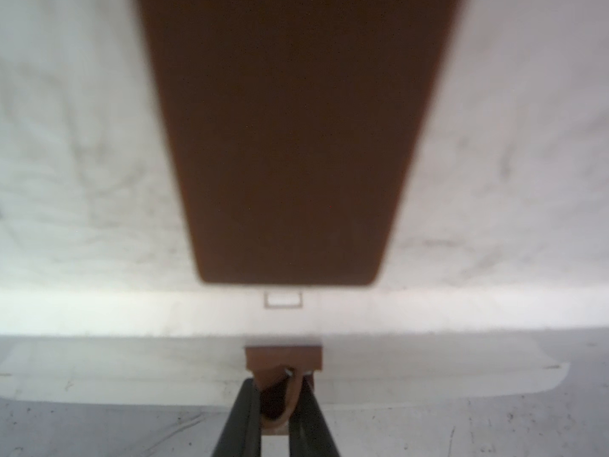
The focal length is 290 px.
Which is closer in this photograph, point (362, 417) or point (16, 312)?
point (16, 312)

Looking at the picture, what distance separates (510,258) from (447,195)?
2.1 cm

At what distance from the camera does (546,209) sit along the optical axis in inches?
1.96

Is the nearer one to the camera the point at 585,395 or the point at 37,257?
the point at 37,257

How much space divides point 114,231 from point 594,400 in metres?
0.30

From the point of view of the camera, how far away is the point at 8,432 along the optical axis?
0.535 ft

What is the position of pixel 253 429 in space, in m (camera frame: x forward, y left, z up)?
(0.073, 0.014, -0.049)

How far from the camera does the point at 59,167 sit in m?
0.04

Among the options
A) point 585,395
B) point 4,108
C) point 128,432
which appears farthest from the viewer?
point 585,395

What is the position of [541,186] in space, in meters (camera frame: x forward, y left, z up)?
(0.047, -0.036, 0.006)

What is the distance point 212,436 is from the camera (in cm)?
17.4

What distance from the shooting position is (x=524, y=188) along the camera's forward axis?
0.05 metres

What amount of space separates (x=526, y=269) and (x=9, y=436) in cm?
27.6

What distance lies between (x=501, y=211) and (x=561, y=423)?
0.762 ft

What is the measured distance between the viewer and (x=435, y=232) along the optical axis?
0.05 meters

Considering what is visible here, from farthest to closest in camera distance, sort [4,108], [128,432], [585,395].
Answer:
[585,395] → [128,432] → [4,108]

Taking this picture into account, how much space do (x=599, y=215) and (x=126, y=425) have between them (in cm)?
23.4

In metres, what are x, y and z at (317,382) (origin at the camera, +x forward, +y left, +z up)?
(0.116, -0.005, -0.059)

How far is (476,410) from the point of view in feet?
0.65

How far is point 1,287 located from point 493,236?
9.5 centimetres

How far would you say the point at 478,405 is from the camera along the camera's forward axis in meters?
0.20

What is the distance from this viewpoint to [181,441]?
0.559 feet

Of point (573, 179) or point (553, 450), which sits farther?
point (553, 450)
